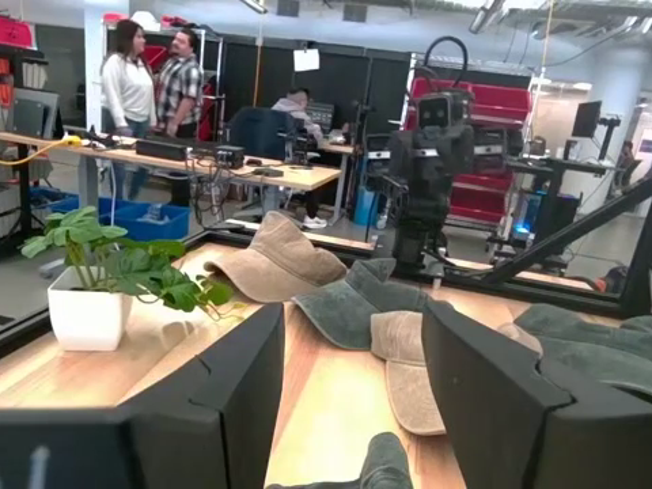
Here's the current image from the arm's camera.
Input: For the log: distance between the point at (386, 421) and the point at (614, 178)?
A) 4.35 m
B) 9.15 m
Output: A)
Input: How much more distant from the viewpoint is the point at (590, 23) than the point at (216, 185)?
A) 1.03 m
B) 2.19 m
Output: B)
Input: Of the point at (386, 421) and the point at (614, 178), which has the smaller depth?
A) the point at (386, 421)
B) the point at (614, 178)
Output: A)
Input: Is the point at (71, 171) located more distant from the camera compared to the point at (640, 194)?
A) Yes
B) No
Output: A)
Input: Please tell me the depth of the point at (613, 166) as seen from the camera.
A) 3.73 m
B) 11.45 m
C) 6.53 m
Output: A)
